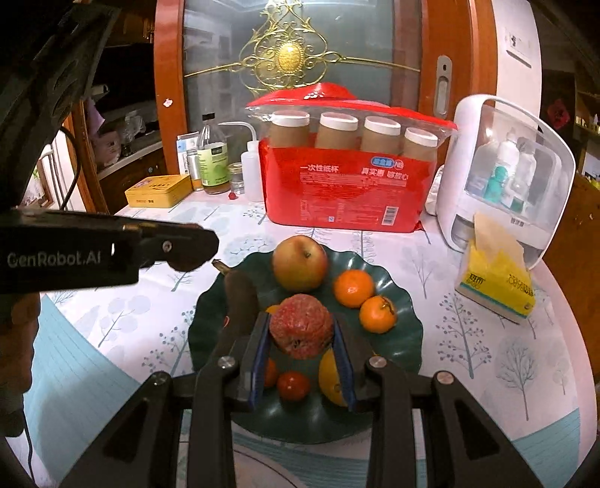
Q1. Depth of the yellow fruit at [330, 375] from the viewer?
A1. about 0.161 m

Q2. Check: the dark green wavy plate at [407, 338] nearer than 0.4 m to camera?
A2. yes

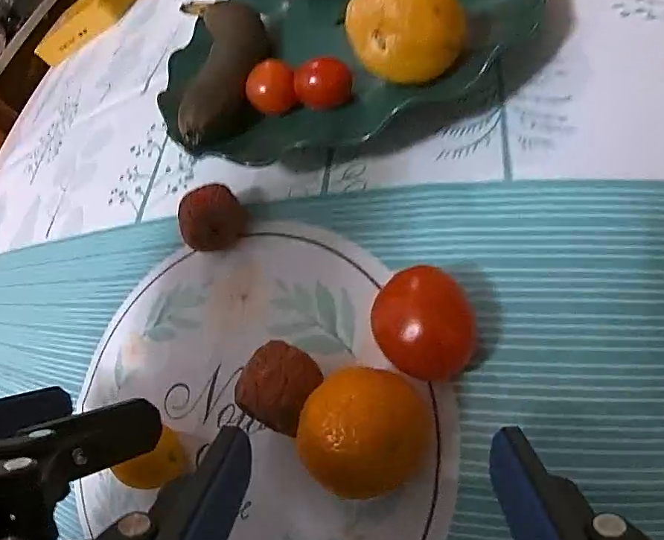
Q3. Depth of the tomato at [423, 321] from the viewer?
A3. about 0.130 m

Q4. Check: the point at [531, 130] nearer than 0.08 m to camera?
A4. no

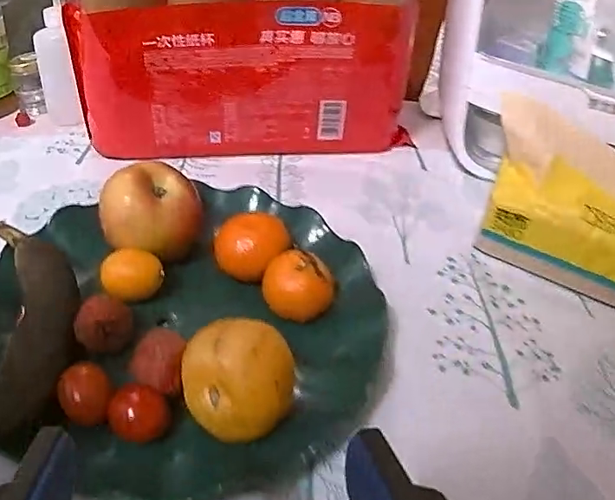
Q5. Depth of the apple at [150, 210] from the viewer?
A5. about 0.301 m

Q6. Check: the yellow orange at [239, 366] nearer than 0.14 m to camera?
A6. no

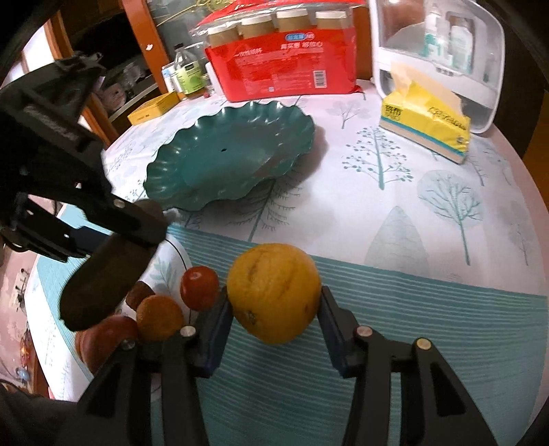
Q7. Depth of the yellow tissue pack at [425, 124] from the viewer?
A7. about 0.192 m

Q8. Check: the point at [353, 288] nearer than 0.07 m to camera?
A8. no

